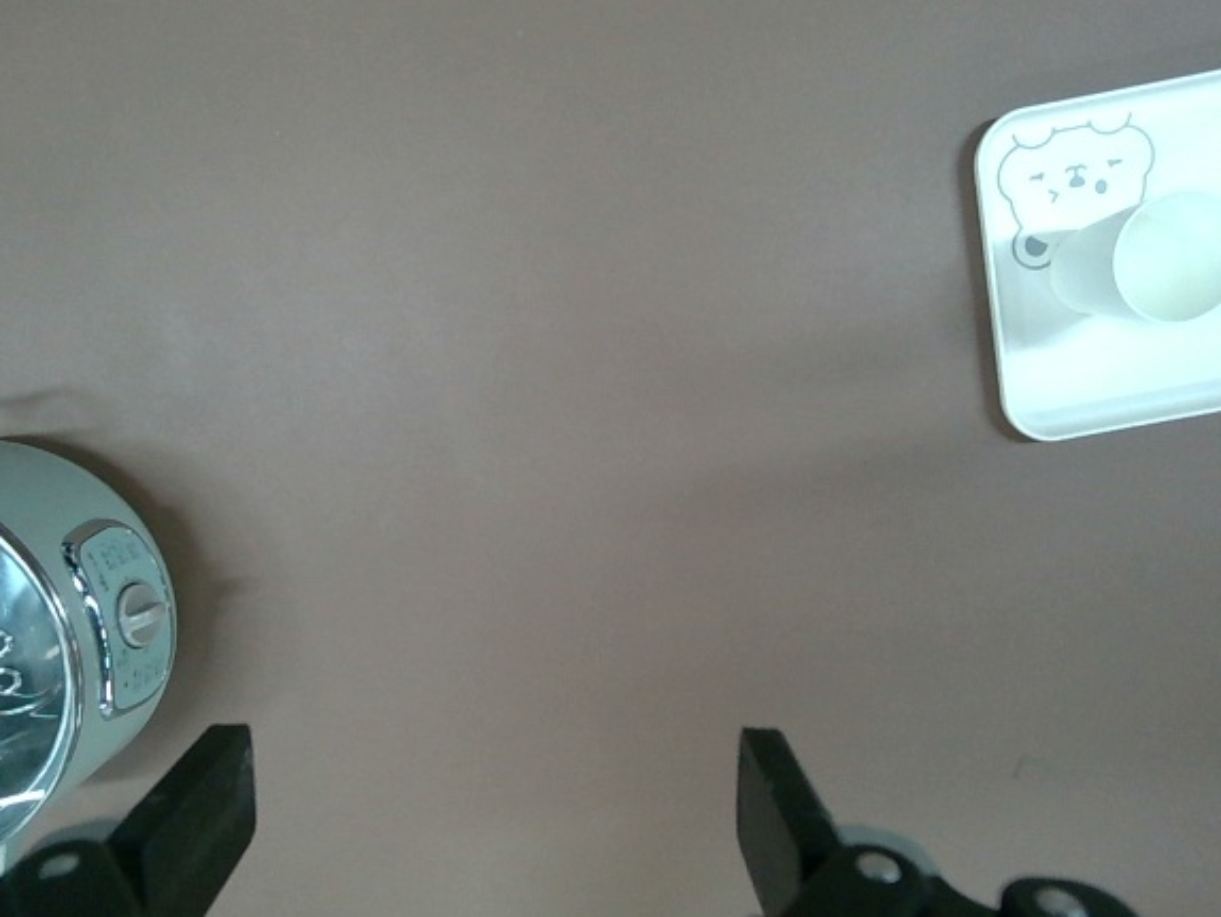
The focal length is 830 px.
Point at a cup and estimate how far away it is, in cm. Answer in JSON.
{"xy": [1143, 264], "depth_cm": 47.9}
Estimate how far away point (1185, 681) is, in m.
0.588
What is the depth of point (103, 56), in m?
0.551
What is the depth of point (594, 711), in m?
0.602
